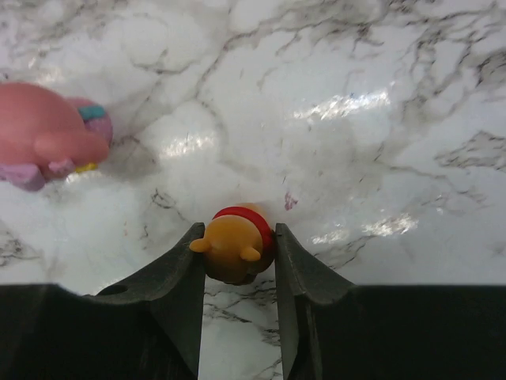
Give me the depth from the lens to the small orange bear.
11.8 cm
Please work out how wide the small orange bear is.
3.4 cm
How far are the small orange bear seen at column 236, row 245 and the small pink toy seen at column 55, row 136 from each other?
8.1 cm
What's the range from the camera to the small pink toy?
11.9 cm
